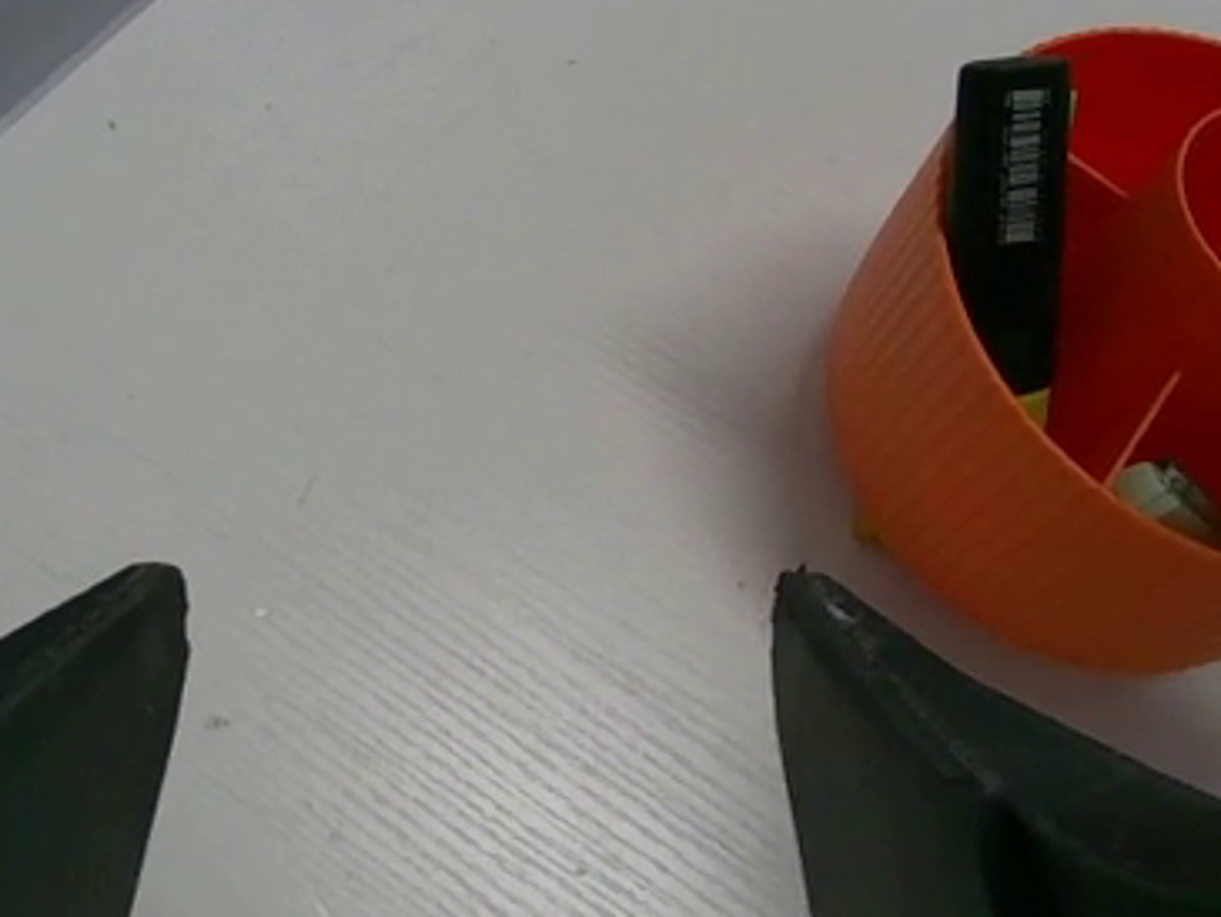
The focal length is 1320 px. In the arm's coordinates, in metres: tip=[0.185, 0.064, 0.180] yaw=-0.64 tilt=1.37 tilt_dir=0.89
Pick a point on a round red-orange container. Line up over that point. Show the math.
Round red-orange container: pixel (1202, 366)
Going straight down, the gripper lands at: (357, 867)
Error right in the picture ≈ 0.170 m
Error up in the picture ≈ 0.094 m
Picture right, in the arm's axes = (cos(yaw), sin(yaw)) = (cos(-0.64), sin(-0.64)) = (0.802, -0.597)
Picture up, in the arm's axes = (-sin(yaw), cos(yaw)) = (0.597, 0.802)
Move = error right × picture right + error up × picture up = 0.170 × (0.802, -0.597) + 0.094 × (0.597, 0.802) = (0.192, -0.026) m
New position = tip + move = (0.185, 0.064) + (0.192, -0.026) = (0.377, 0.038) m
Distance to move = √(0.192² + (-0.026)²) = 0.194 m
Lined up before the move (within 0.02 m)? 0.194 ≥ 0.02, so no
